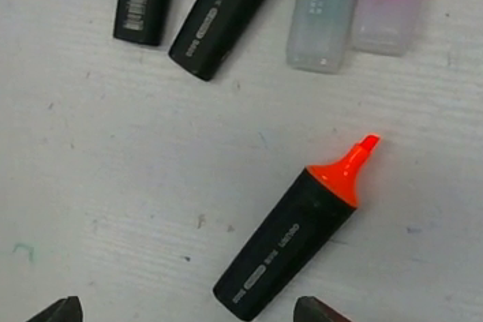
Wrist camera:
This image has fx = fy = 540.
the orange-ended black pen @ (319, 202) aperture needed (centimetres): 2.6
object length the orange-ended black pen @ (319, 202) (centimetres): 9.9
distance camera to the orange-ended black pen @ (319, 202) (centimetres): 22.2
